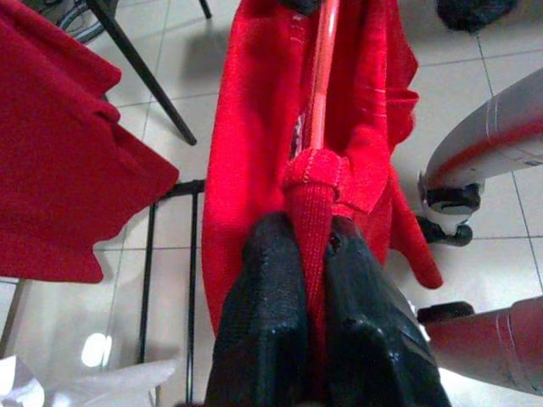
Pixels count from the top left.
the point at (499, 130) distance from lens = 15.2in
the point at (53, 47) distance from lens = 18.0in
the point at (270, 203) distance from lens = 4.9in
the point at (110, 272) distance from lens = 37.5in
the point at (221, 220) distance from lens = 4.5in
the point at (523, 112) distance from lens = 13.8in
